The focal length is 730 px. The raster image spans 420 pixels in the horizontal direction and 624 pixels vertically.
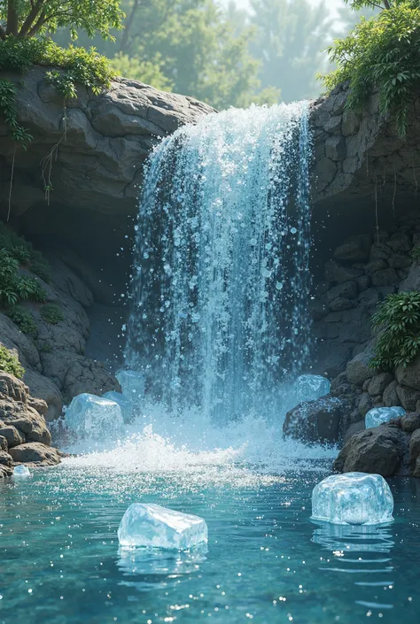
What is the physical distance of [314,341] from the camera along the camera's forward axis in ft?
57.2

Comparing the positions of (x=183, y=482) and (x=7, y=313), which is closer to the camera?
(x=183, y=482)

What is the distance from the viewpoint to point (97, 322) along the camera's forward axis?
19047 millimetres

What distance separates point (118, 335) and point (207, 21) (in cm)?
2451

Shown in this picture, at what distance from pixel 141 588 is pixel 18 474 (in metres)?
5.58

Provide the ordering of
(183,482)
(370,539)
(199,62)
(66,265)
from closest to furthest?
(370,539) → (183,482) → (66,265) → (199,62)

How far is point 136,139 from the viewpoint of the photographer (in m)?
16.3

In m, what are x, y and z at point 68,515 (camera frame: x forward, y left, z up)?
(6.63, 1.29, -1.85)

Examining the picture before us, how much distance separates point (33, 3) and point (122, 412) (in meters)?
9.80

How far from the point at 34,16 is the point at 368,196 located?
8918mm

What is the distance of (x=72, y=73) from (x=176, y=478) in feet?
33.4

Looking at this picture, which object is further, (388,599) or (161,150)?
(161,150)

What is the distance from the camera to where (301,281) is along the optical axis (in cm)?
1808

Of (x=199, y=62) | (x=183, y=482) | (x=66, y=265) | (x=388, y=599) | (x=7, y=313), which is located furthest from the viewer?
(x=199, y=62)

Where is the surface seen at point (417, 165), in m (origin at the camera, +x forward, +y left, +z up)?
(14.52, -4.14, 2.93)

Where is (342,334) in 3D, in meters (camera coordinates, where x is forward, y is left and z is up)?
(17.06, -3.10, -0.52)

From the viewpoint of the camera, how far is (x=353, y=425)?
1236 cm

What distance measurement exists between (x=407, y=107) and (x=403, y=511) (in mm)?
8217

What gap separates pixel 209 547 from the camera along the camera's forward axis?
536cm

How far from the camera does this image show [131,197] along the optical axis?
1695 centimetres

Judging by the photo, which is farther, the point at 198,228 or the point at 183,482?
the point at 198,228

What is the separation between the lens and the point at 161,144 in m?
16.4

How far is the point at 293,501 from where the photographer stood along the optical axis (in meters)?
7.40
